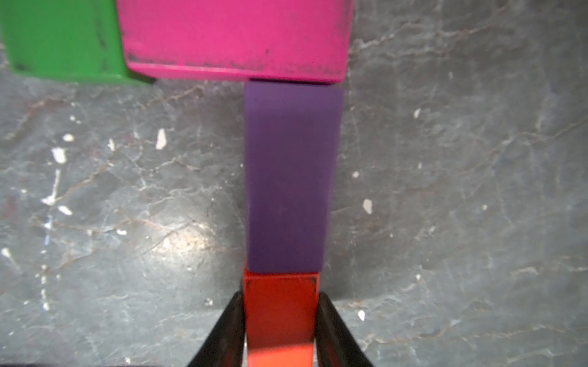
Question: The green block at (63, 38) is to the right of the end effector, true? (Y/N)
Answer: N

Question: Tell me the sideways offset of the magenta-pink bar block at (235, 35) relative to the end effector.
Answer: About 13 millimeters to the left.

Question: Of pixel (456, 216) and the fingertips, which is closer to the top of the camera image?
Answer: Pixel (456, 216) is nearer the top of the camera image than the fingertips.

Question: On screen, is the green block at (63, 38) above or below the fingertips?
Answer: The green block at (63, 38) appears above the fingertips in the photo.

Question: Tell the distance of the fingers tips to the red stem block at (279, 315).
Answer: Distance is 15 millimeters.

